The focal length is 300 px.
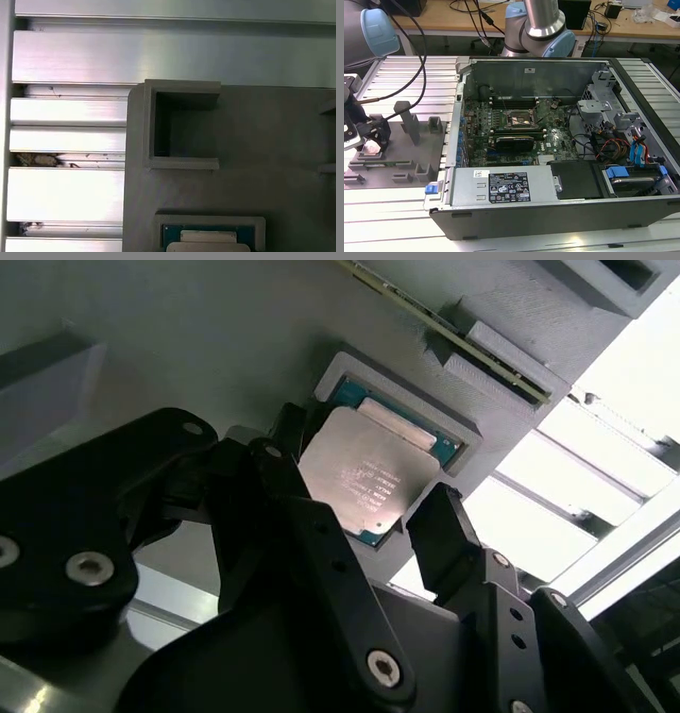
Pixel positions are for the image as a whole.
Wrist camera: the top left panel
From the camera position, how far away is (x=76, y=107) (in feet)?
0.583

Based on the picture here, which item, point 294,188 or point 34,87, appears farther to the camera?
point 34,87

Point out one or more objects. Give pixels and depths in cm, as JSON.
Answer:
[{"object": "grey fixture", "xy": [274, 162], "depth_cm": 16.1}]

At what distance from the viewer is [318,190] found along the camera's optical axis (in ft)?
0.516

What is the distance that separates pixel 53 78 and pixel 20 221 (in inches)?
3.31

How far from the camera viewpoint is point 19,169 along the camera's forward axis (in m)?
0.175

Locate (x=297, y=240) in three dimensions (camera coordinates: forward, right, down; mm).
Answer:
(155, 72, 63)

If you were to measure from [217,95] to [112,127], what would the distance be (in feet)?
0.232

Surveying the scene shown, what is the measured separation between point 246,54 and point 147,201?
101 millimetres

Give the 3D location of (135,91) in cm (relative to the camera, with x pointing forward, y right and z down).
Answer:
(17.1, -1.8, -1.9)

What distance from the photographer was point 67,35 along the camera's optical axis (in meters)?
0.182

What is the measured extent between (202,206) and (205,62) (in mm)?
82

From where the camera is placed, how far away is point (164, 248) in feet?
0.478

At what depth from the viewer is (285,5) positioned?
0.178 metres

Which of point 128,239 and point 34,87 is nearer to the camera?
point 128,239

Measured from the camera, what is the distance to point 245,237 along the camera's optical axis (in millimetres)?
145

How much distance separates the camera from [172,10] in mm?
181
